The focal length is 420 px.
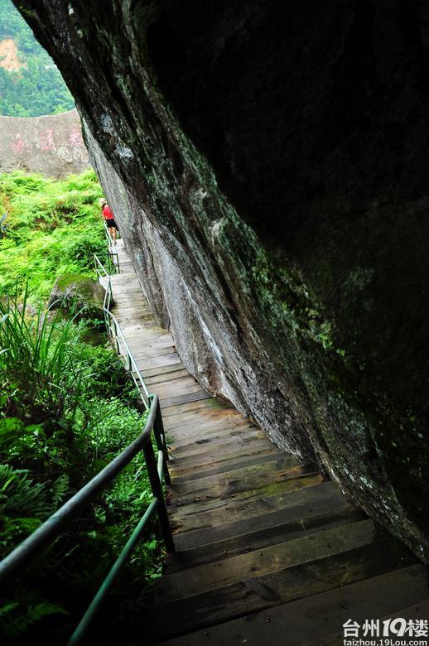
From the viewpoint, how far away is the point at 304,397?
9.91ft

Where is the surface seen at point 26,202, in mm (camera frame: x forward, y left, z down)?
(18016, 8000, -5139)

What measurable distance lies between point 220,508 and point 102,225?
15932 millimetres

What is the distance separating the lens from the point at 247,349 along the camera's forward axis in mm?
4148

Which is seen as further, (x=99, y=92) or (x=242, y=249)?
(x=99, y=92)

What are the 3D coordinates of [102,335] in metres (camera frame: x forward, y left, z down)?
(10.48, 2.78, 0.32)

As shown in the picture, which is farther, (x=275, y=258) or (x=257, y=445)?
(x=257, y=445)

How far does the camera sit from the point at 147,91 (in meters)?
2.26

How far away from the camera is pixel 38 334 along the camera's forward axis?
375 cm

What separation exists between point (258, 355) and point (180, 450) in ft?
7.63

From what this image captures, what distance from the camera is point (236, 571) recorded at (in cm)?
246

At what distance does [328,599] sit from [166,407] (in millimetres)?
5340

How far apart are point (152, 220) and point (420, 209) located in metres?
2.77

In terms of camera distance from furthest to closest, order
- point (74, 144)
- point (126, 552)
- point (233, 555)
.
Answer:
point (74, 144), point (233, 555), point (126, 552)

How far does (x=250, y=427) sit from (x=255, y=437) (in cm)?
47

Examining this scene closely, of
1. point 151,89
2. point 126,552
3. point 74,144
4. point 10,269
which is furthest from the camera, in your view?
point 74,144

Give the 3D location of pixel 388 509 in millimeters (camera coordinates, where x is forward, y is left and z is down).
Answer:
(2666, -1095, 1179)

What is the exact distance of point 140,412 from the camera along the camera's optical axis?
23.2 ft

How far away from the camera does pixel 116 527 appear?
8.65ft

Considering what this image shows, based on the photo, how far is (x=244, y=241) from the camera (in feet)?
7.93

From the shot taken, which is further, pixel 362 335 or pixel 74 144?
pixel 74 144

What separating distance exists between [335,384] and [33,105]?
111 ft

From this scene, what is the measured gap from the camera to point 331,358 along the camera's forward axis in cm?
221
